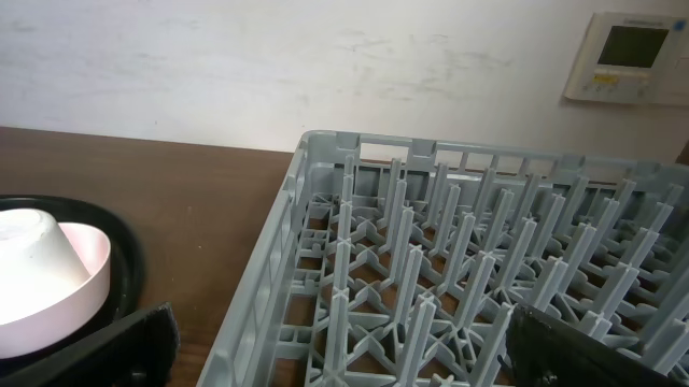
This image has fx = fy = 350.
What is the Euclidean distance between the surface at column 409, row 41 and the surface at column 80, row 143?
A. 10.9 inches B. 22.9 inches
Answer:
B
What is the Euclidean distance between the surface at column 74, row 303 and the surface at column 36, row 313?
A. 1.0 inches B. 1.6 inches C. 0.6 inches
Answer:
A
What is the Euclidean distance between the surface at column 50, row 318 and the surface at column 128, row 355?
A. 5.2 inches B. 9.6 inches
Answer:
B
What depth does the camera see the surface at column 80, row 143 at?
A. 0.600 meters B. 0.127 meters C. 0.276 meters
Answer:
A
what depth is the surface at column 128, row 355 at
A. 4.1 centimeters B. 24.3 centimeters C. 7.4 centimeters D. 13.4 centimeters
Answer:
C
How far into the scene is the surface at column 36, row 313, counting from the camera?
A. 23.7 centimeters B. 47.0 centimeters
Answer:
A
